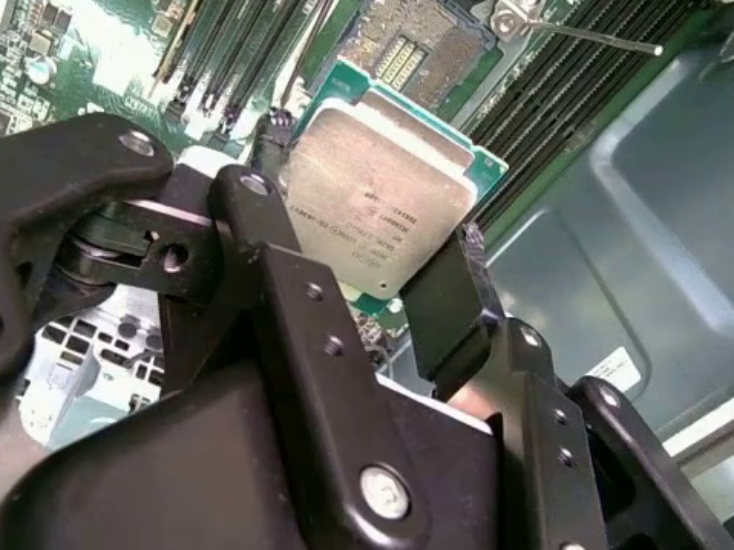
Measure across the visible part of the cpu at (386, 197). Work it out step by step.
Actual span ≈ 4.4 cm
Endpoints: (296, 138), (446, 237)
Span in the image = √((446 - 296)² + (237 - 138)²) = 180 px
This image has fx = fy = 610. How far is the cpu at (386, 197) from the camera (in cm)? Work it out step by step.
Distance from the camera = focal length × actual span / span in the image = 610 × 4.4 / 180 = 14.9 cm
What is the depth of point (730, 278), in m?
0.18
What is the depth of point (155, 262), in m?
0.11
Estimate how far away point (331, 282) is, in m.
0.10
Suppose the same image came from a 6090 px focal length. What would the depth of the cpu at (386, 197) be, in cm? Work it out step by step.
Distance from the camera = focal length × actual span / span in the image = 6090 × 4.4 / 180 = 148.9 cm
